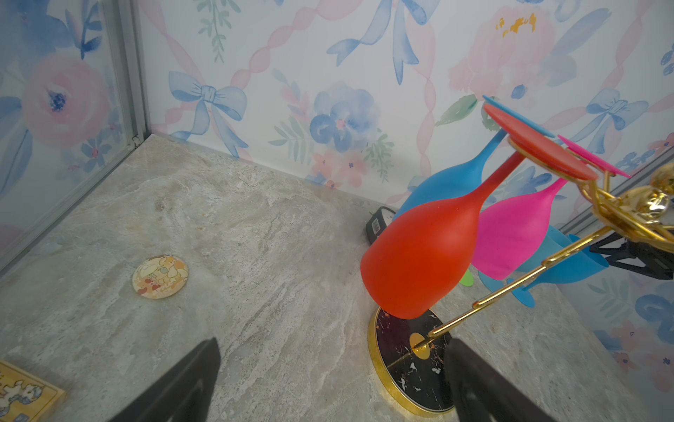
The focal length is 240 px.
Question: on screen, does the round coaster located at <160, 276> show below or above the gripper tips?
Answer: above

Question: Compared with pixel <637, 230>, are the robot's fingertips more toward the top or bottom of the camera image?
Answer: bottom

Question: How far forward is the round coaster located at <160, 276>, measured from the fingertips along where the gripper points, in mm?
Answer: about 177mm

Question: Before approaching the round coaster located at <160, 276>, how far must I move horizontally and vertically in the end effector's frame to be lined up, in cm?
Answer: left 21.3cm, down 10.8cm

